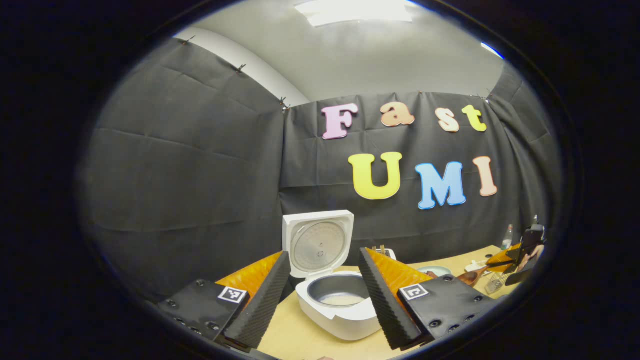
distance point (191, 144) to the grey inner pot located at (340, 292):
97 cm.
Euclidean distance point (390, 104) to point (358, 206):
90 cm.
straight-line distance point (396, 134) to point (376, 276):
108 cm.
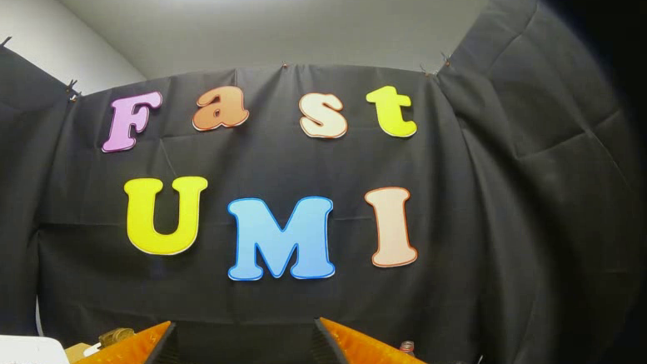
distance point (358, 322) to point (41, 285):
136 cm.
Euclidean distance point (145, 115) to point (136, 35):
173 cm.
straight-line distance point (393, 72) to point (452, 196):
76 cm.
